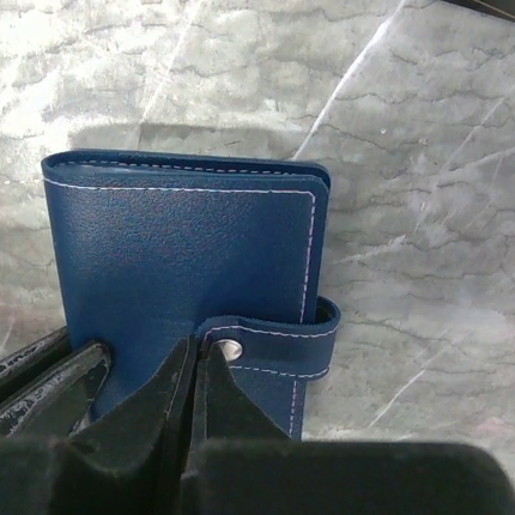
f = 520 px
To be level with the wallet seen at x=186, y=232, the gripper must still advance 20mm.
